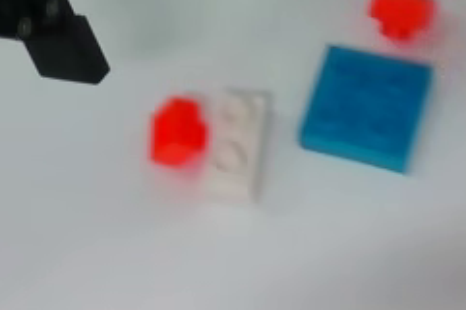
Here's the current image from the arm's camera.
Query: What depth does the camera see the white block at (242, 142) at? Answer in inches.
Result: 13.5
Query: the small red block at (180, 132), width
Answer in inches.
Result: 0.7
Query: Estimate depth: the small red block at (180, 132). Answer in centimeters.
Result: 34.2
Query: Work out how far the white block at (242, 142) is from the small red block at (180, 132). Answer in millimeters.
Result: 19
